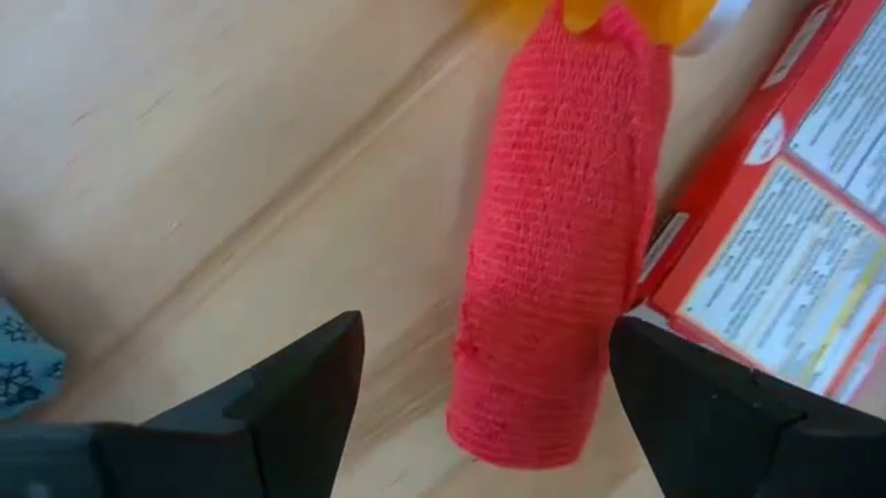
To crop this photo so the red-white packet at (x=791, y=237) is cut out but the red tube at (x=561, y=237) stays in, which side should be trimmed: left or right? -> right
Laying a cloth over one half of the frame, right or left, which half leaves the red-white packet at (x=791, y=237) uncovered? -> left
